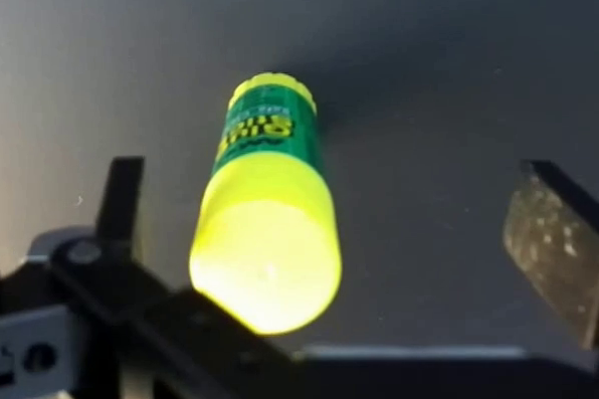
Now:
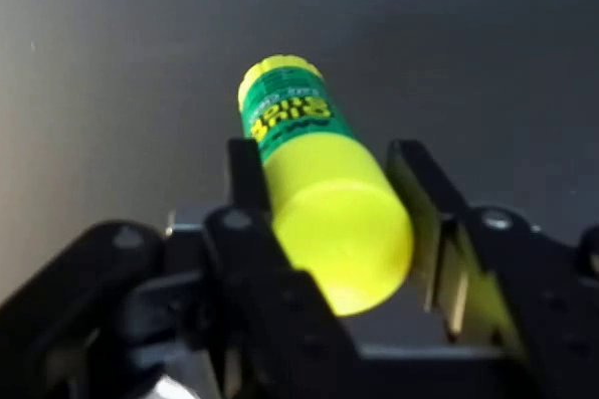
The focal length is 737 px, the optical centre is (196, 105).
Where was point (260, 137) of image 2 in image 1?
moved
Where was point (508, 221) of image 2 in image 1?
on the gripper
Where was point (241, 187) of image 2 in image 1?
on the gripper
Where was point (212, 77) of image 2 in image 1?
hidden
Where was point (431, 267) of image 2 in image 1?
on the gripper
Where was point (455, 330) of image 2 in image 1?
on the gripper
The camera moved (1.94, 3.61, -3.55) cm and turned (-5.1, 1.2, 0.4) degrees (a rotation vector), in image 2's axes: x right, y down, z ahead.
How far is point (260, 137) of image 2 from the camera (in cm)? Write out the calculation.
In image 1: it moved, so can't triangulate
Estimated depth ≈ 18.2 cm
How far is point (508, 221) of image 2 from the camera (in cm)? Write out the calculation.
In image 1: it moves with the camera, so can't triangulate
Estimated depth ≈ 12.7 cm
